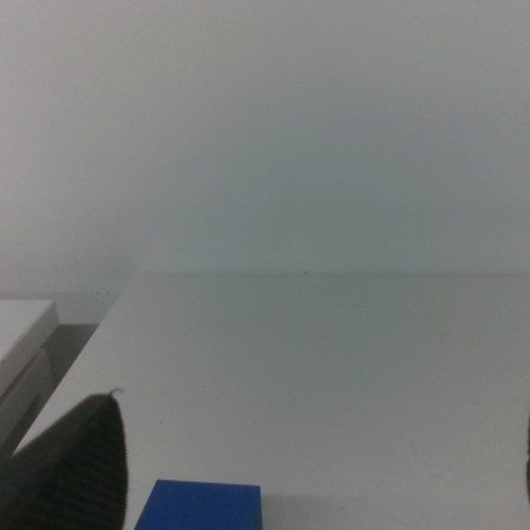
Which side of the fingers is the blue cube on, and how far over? left: 0.057 metres
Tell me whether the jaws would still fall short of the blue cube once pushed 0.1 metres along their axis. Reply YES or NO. YES
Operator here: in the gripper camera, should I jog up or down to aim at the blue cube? down
